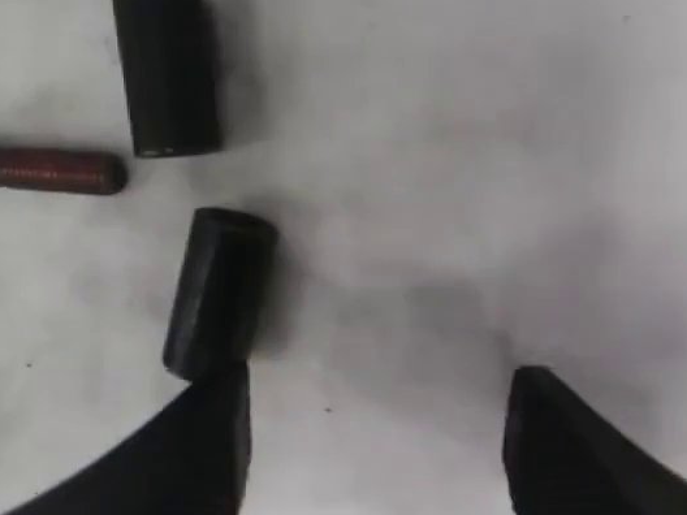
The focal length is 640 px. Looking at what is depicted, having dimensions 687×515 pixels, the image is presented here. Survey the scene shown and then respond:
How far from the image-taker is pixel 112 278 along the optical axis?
0.157 metres

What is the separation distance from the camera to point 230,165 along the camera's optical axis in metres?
0.145

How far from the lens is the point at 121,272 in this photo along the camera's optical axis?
0.156m

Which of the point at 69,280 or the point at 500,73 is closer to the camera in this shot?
the point at 500,73

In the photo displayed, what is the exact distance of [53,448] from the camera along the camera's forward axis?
0.169 metres

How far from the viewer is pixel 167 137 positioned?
0.131 m

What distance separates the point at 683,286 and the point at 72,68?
0.141 meters

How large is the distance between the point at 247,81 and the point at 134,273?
53mm

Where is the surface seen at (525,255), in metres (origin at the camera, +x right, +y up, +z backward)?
(0.038, 0.000, -0.132)

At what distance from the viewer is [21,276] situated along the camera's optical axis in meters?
0.164

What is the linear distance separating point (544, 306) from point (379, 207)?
0.040m

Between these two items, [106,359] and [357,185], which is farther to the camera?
[106,359]

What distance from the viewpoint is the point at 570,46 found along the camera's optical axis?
12.4 centimetres

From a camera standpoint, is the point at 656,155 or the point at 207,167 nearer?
the point at 656,155

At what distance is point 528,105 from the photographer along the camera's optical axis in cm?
12.7

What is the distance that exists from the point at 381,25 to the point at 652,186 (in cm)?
6.3

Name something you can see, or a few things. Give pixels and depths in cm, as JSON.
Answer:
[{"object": "sleeve", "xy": [223, 291], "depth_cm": 13.3}]

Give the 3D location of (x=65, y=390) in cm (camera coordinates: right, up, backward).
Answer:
(-6.9, -3.3, -16.6)
